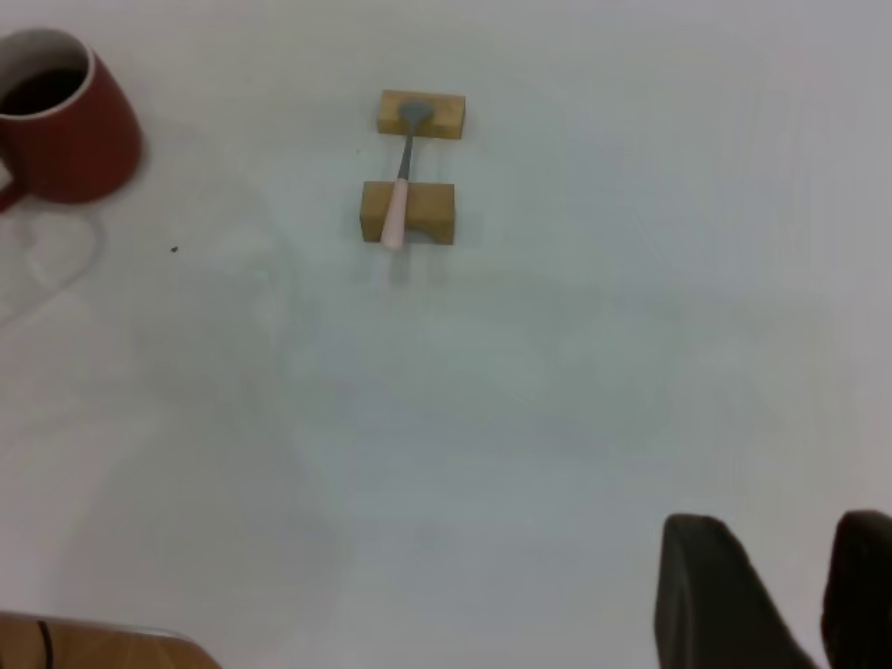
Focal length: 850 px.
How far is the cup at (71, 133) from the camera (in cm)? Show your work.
Physical span: about 10.6 cm
Edges: (71, 35), (71, 202)
Span in the image = 202 - 35 = 167 px
Depth = focal length * physical span / span in the image = 850 * 10.6 / 167 = 54.0 cm
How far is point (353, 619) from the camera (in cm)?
45.0
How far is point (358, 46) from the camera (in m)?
0.661
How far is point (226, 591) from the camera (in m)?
0.456
